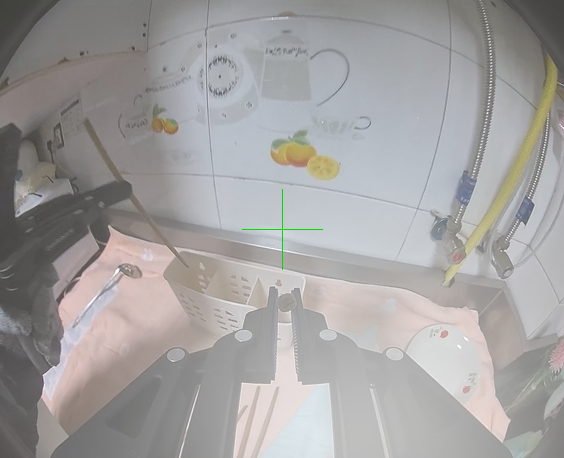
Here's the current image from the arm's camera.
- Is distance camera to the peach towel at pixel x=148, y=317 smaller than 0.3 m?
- no
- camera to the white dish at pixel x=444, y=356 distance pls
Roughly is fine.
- Roughly 0.29 m.
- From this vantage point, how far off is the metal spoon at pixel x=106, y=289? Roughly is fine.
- I'd say 0.38 m.
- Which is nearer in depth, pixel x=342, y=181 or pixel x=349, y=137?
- Should be pixel x=349, y=137.
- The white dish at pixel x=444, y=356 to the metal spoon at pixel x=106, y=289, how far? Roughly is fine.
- Just about 0.74 m.
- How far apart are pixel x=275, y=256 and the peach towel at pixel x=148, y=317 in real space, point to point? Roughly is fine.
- roughly 0.29 m
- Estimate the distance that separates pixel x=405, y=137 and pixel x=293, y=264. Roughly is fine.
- roughly 0.27 m
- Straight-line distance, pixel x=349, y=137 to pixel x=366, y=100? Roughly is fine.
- Close to 0.06 m.
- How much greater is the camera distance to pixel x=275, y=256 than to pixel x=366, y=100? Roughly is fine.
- Close to 0.17 m.
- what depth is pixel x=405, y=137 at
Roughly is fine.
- Close to 0.23 m.
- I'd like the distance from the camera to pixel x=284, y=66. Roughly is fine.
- Roughly 0.21 m from the viewpoint.
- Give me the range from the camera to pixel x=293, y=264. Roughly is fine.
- It's 0.38 m away.
